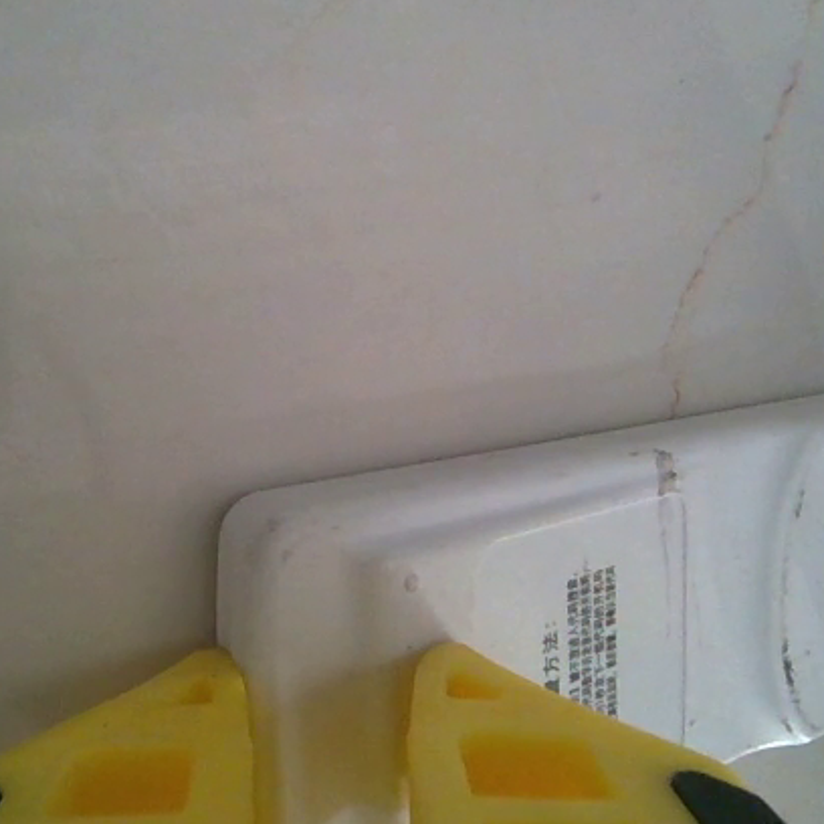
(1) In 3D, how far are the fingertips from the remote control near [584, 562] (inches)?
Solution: The remote control near [584, 562] sits 1.4 in from the gripper's fingertips.
